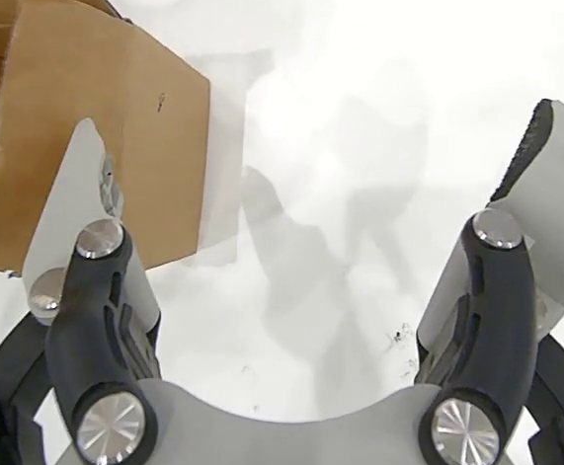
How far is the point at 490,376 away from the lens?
69mm

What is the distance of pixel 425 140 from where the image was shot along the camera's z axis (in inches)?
7.76

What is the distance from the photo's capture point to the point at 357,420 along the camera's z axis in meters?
0.067

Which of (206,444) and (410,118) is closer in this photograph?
(206,444)

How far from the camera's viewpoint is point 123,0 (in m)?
0.217

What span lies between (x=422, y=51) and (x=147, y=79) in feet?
0.374

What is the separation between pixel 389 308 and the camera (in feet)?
0.679

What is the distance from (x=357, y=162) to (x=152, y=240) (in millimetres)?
87

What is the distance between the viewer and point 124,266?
9.2cm

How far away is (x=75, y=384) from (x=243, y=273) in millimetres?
143

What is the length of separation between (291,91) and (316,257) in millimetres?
72

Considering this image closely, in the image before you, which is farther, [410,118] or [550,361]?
[410,118]

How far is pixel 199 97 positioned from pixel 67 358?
0.470ft

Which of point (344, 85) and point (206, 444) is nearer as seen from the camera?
point (206, 444)

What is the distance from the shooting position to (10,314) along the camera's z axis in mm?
241

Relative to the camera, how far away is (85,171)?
114mm

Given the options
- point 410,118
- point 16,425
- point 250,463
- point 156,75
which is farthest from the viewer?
point 410,118

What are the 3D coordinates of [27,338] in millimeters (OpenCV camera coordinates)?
(-44, 18, 89)

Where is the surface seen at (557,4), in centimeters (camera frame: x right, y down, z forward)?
(11.5, -9.2, 18.0)

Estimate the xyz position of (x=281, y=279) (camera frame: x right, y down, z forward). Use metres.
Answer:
(-0.004, 0.021, 0.215)

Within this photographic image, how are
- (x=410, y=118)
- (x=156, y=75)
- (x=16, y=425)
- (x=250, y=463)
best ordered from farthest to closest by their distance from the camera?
(x=410, y=118) > (x=156, y=75) > (x=16, y=425) > (x=250, y=463)

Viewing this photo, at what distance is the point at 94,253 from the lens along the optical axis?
9.2cm

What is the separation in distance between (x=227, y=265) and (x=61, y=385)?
0.471 ft
